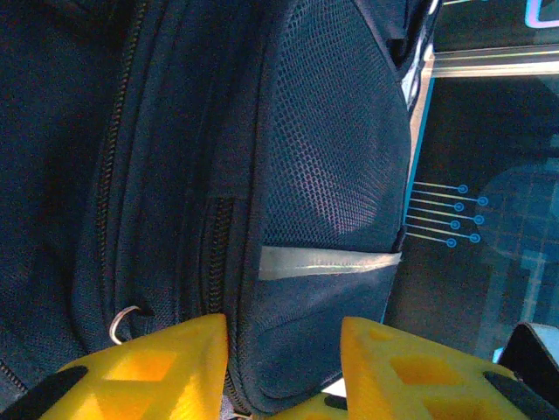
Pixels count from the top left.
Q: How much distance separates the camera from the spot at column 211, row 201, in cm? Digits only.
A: 9.5
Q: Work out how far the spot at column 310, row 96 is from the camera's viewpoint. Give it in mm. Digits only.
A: 109
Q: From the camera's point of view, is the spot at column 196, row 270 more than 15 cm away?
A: No.
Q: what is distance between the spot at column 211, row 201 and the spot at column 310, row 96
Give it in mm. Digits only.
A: 47
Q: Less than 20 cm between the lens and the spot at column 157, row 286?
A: Yes.
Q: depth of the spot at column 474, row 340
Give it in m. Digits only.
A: 0.647
